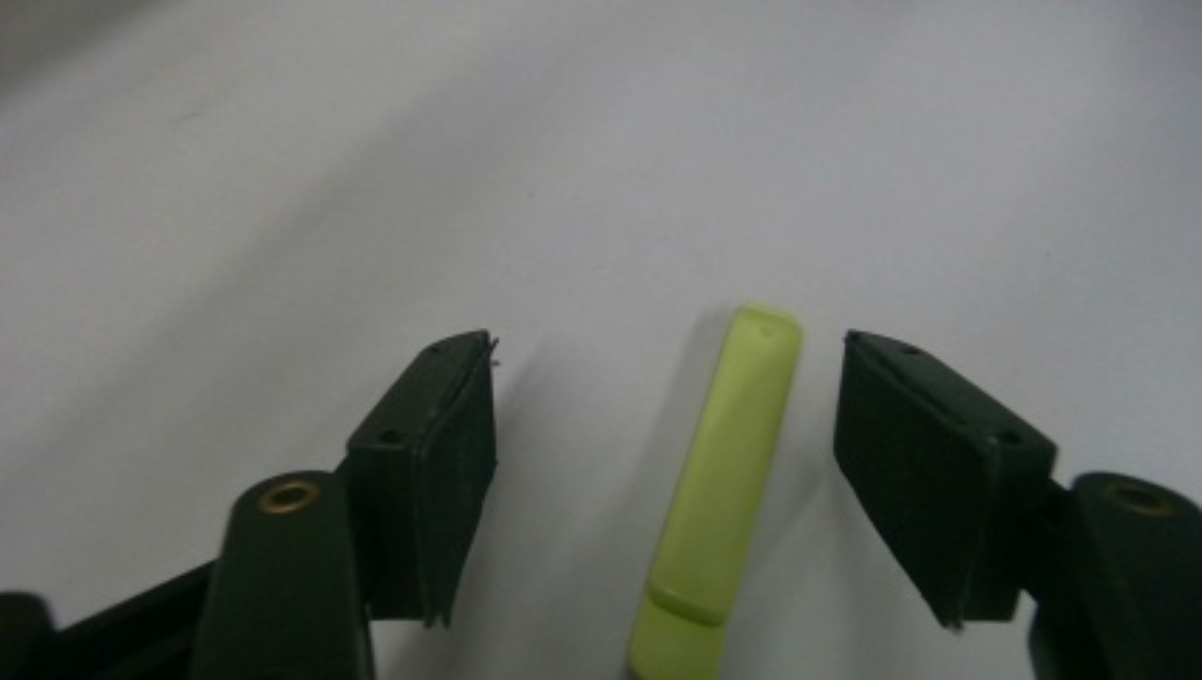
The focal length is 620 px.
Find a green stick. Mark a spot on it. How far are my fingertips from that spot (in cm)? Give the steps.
Where the fingertips would meet: at (653, 381), depth ≈ 11.4 cm
Green stick: at (724, 483), depth ≈ 10.0 cm
Forward = object depth − fingertip depth = 10.0 − 11.4 = -1.4 cm
Right of the fingertips ≈ 1.0 cm
Down from the fingertips ≈ 1.6 cm
Total distance = √(forward² + right² + down²) = √((-1.4)² + 1.0² + 1.6²) = 2.3 cm
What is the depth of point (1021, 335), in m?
0.12
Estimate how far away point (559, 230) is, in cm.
13.1
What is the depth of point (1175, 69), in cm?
15.5
